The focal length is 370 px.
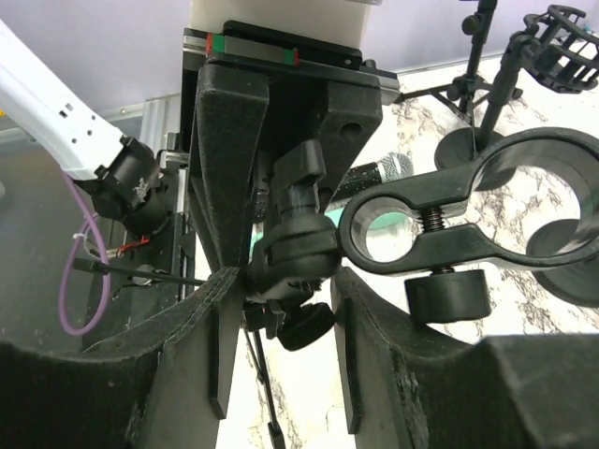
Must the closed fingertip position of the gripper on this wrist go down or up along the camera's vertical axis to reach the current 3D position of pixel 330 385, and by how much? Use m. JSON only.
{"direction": "down", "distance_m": 0.153}

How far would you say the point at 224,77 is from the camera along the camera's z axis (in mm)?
110

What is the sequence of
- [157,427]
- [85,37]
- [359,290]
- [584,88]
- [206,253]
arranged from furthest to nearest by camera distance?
[85,37]
[584,88]
[206,253]
[359,290]
[157,427]

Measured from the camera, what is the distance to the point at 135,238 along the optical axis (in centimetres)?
52.3

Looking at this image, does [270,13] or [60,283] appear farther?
[60,283]

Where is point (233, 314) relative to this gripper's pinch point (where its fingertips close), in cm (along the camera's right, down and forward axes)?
(-1.6, 0.9, -2.9)

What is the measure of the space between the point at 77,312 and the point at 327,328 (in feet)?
1.552

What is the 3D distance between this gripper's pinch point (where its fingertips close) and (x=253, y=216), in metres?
0.027

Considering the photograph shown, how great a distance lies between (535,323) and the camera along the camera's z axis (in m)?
0.401

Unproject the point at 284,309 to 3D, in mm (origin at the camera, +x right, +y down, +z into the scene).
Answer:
(-6, 28, 126)

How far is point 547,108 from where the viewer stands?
1.840ft

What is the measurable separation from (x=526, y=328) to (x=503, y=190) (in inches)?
7.47

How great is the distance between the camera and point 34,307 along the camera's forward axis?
0.494m

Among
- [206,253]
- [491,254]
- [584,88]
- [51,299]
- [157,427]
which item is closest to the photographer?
[157,427]

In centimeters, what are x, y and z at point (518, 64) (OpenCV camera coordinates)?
(22.9, -17.2, 38.5)

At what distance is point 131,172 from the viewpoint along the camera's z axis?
0.426m

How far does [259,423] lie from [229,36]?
381 millimetres

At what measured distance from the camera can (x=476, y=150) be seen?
499 millimetres

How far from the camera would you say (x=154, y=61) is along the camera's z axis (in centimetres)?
63.9

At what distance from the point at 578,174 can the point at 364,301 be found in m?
0.065

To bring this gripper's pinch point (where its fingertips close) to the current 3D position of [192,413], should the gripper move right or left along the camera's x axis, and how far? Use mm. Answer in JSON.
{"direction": "left", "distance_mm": 17}

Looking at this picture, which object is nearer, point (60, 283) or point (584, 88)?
point (584, 88)

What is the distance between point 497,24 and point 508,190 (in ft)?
1.176

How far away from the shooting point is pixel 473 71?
1.626 feet

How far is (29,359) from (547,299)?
19.26 inches

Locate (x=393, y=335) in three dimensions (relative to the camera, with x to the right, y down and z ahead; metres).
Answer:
(0.019, 0.023, 0.077)
